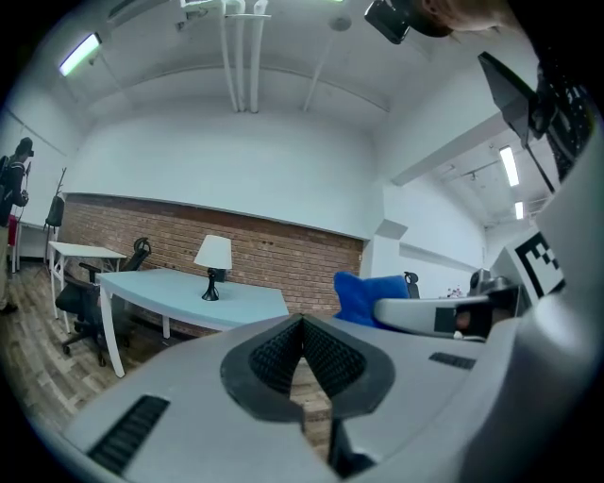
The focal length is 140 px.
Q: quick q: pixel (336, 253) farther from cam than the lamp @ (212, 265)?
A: yes
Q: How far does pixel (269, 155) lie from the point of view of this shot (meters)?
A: 1.391 meters
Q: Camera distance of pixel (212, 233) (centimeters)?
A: 130.9 centimeters
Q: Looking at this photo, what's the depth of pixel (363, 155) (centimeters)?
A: 169.5 centimeters
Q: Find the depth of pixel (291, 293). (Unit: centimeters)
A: 142.6 centimeters
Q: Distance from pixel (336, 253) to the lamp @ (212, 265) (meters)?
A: 1.258 meters
